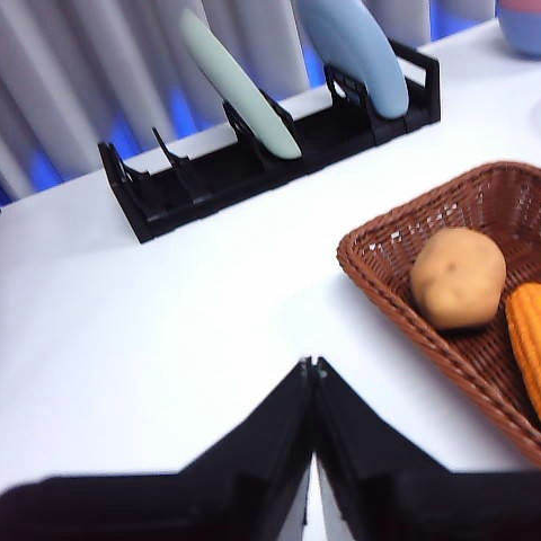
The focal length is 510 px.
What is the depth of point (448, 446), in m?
0.33
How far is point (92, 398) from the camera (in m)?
0.41
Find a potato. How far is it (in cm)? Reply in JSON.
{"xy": [458, 271], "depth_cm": 35.8}
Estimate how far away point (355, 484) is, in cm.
7.5
